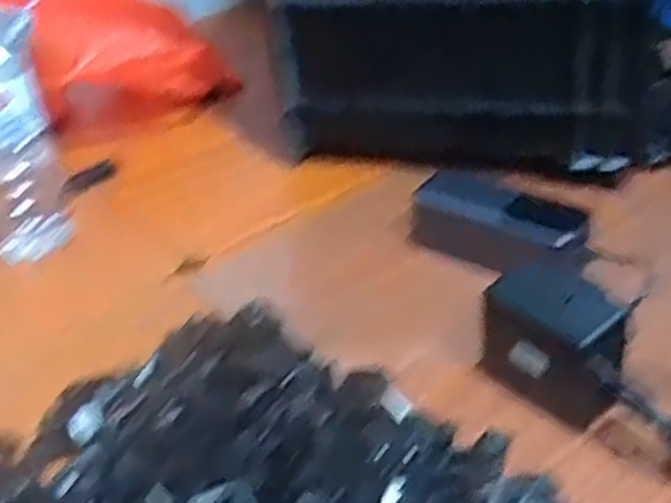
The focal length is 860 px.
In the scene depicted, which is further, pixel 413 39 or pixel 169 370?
pixel 413 39

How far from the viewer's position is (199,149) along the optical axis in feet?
2.62

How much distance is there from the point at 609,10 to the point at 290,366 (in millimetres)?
384

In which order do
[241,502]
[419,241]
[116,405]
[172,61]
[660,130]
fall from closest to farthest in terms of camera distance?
[241,502] → [116,405] → [419,241] → [660,130] → [172,61]

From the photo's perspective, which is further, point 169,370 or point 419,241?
point 419,241

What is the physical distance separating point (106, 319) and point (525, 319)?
0.31 m

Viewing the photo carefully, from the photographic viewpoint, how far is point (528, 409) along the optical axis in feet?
1.74

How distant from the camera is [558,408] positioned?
54.0cm

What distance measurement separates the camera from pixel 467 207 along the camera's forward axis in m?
0.63

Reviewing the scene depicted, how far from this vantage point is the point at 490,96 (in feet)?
2.31

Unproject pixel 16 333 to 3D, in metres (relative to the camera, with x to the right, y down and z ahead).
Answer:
(-0.236, 0.060, 0.631)

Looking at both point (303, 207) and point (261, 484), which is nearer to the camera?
point (261, 484)

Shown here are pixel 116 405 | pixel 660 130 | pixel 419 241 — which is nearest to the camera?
pixel 116 405

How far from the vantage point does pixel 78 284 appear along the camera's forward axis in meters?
0.68

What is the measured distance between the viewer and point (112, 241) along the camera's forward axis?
719 millimetres

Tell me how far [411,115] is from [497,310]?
296 mm

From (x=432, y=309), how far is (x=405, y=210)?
99 mm

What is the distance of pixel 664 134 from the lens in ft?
2.52

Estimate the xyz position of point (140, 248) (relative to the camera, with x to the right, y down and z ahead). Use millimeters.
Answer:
(-161, -3, 708)

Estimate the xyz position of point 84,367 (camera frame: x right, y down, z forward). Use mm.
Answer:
(-171, 79, 582)

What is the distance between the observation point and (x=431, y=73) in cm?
71.9

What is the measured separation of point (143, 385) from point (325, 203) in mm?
239

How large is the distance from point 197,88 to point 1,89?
1.084 feet
